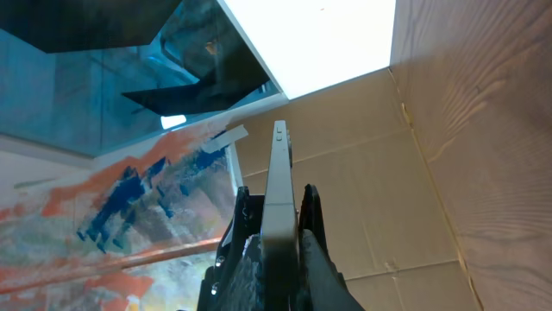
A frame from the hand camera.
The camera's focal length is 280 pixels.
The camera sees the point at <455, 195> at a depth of 58.8 cm.
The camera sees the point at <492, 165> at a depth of 39.6 cm.
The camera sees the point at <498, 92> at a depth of 33.6 cm.
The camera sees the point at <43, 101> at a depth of 88.0 cm.
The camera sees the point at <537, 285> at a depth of 36.9 cm.
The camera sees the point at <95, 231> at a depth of 108.2 cm.
